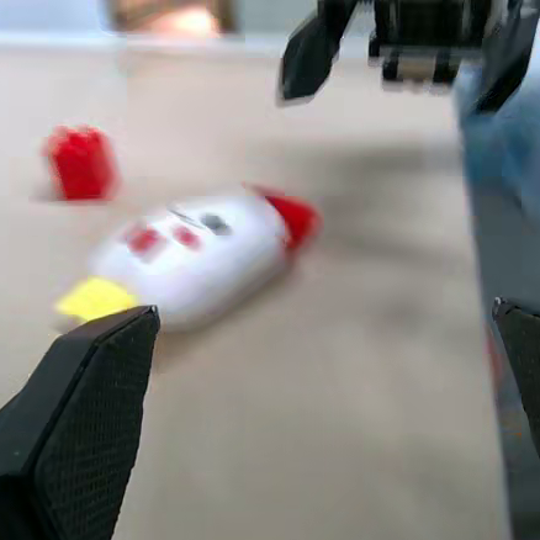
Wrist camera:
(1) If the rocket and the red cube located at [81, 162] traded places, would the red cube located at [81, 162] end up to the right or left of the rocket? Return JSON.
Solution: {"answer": "right"}
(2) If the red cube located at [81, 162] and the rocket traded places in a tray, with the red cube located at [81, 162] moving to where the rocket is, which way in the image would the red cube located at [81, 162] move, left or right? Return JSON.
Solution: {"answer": "right"}
